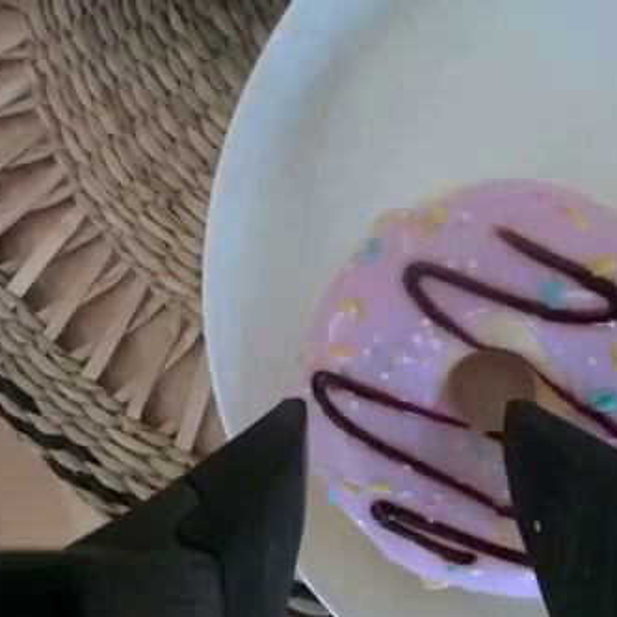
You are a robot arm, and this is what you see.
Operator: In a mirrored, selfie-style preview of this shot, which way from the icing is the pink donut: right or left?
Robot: Left.
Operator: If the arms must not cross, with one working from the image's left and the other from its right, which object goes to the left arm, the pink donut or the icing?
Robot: The icing.
